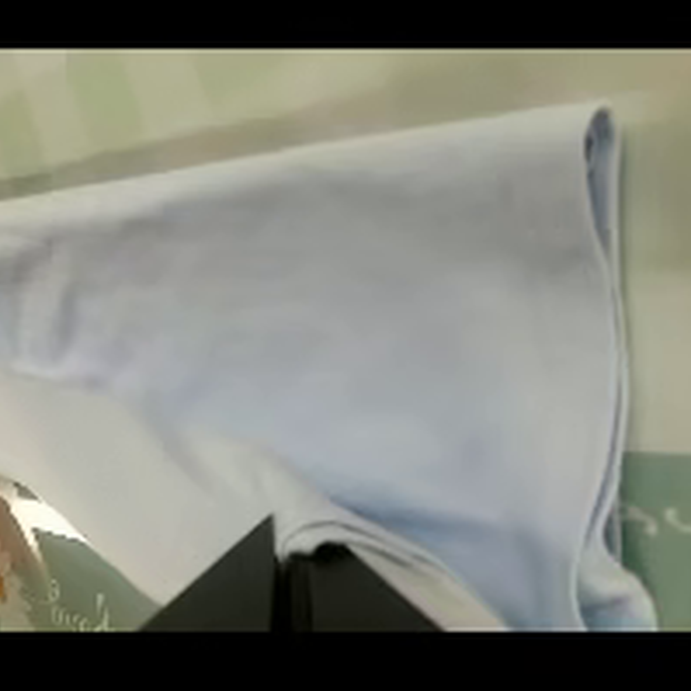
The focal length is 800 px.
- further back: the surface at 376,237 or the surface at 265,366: The surface at 265,366
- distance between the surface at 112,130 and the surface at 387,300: 149mm
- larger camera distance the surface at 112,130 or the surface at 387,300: The surface at 112,130
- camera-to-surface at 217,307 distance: 289mm
